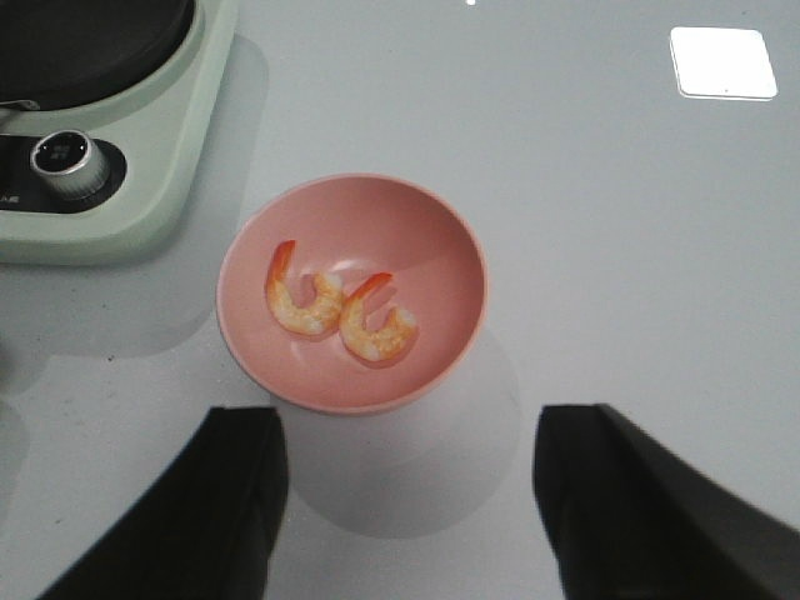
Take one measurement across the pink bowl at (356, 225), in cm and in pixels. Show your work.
Real size: about 13.2 cm
Edges: (218, 293), (486, 293)
Size in the image = 486 - 218 = 268 px
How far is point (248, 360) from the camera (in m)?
0.292
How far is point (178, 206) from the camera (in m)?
0.354
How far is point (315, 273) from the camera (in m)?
0.354
